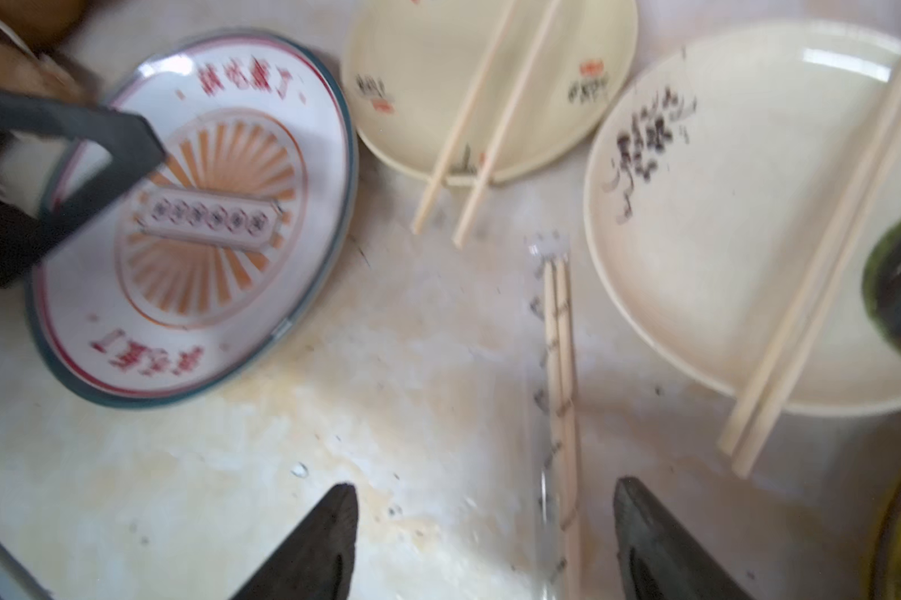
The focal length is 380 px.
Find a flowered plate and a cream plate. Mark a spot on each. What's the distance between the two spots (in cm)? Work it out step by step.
Flowered plate: at (191, 272), depth ≈ 21.1 cm
Cream plate: at (706, 225), depth ≈ 16.8 cm
Offset across the image ≈ 26.0 cm
Depth offset = 21.1 - 16.8 = 4.3 cm
Distance = √(offset across the image² + depth offset²) = √(26.0² + 4.3²) = 26.4 cm
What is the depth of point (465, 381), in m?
0.17
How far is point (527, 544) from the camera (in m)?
0.15
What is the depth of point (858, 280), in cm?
14.5
